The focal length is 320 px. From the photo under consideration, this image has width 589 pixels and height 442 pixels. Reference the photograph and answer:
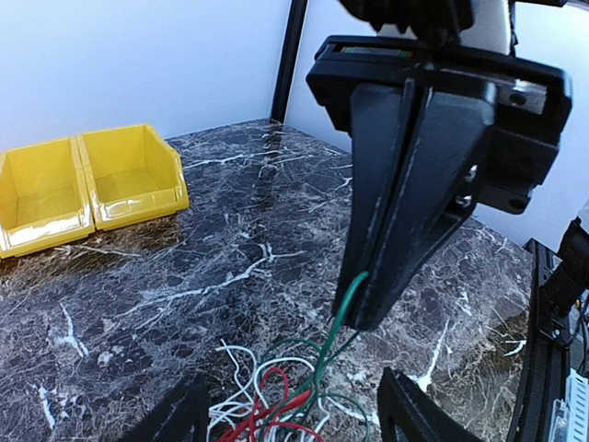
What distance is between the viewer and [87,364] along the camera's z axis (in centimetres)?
21.3

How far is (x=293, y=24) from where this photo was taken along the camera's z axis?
0.711 meters

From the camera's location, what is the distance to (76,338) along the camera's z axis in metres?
0.229

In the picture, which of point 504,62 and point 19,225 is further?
point 19,225

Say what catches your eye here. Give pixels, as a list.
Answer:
- green cable [342, 313]

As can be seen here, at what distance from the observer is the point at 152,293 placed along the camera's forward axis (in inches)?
11.49

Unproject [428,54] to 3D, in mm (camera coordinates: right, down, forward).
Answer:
(49, -58, 91)

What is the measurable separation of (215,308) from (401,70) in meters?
0.265

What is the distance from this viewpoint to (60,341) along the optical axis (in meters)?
0.221

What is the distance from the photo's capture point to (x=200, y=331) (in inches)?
10.61

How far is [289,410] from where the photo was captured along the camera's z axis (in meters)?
0.221

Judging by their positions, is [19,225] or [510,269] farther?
[510,269]

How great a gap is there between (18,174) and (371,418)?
1.735 feet

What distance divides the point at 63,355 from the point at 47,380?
0.095ft

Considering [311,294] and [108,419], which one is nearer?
[108,419]

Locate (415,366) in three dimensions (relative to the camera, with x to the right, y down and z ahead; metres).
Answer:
(0.126, 0.142, 0.270)

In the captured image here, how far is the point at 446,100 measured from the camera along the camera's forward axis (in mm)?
81

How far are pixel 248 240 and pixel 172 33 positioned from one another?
1.454 feet
